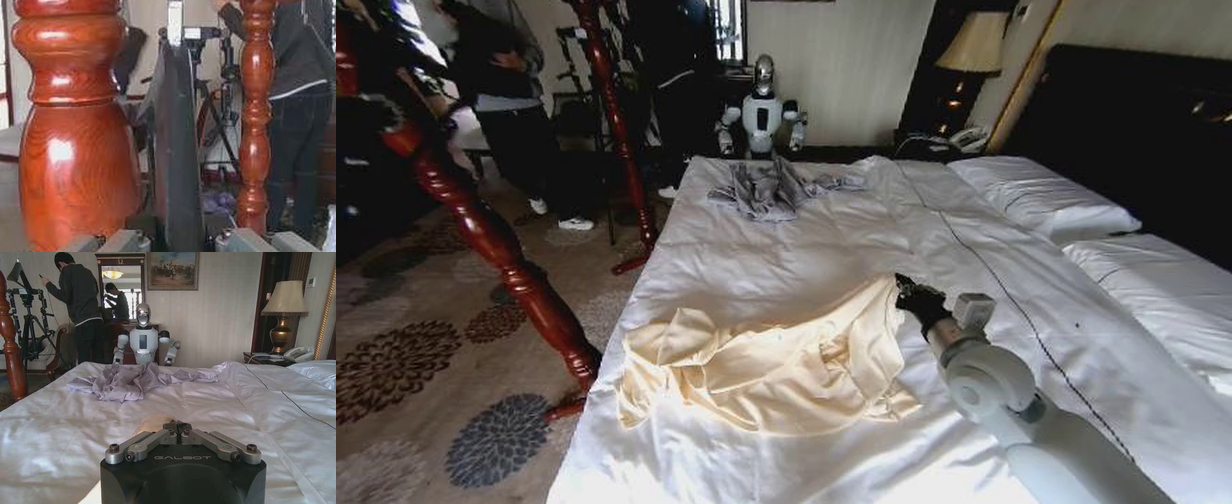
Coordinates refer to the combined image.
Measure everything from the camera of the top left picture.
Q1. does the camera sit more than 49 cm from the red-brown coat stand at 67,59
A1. no

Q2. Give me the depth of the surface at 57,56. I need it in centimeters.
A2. 28.9

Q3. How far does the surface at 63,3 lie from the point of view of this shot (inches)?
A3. 11.1

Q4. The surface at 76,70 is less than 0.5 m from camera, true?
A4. yes

